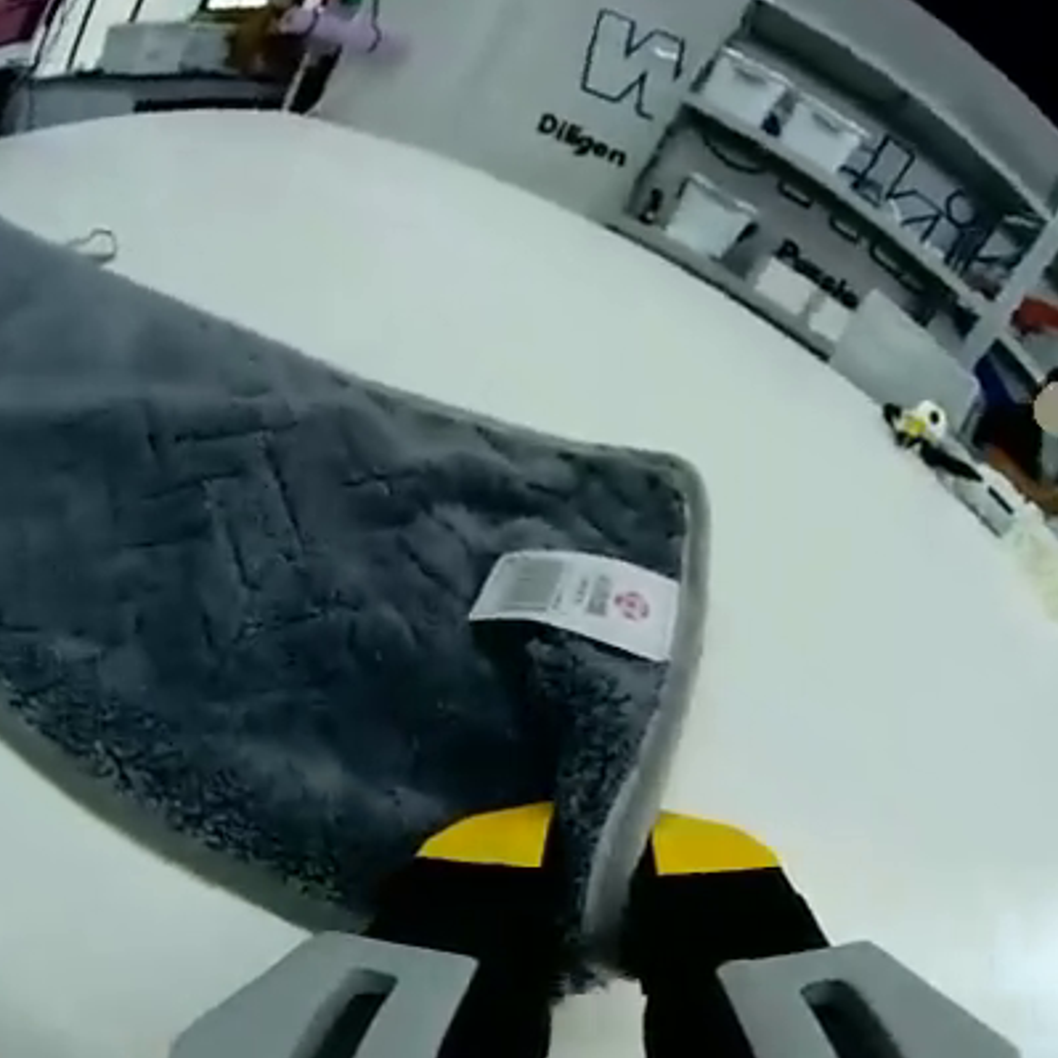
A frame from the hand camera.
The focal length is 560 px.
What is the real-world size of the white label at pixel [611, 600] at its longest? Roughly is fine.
49 mm
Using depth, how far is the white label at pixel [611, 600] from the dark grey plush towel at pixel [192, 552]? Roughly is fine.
111 mm
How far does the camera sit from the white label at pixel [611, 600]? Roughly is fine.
139 mm
